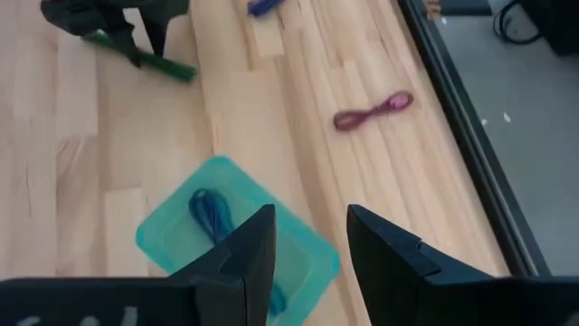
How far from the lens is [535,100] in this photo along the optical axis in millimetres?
1808

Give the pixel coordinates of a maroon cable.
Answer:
[373, 110]

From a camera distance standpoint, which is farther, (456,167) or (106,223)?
(456,167)

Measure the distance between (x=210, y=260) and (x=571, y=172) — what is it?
229.9 cm

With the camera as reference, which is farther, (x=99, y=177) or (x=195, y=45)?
(x=195, y=45)

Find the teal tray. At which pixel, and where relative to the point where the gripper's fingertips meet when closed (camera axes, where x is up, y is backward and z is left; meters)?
[163, 240], offset (-0.072, -0.237, 0.159)

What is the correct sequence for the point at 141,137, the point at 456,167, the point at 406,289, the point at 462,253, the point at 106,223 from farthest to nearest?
1. the point at 456,167
2. the point at 462,253
3. the point at 141,137
4. the point at 106,223
5. the point at 406,289

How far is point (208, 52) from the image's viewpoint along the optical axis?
446 mm

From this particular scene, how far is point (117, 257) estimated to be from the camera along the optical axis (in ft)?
1.086

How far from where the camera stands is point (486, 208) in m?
0.445

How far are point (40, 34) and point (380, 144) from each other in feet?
1.677

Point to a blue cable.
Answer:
(213,217)

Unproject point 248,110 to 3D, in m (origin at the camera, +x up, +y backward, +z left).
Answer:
(0.078, -0.425, 0.058)

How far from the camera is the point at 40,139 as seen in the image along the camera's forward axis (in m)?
0.357

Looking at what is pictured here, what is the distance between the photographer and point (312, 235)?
1.254 ft

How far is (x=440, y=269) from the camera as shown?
6.0cm

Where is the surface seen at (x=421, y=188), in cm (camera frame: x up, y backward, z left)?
(-3.7, -43.8, -20.0)

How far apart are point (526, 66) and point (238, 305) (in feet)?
8.251

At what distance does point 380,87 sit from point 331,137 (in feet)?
0.442

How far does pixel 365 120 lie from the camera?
45.8 cm
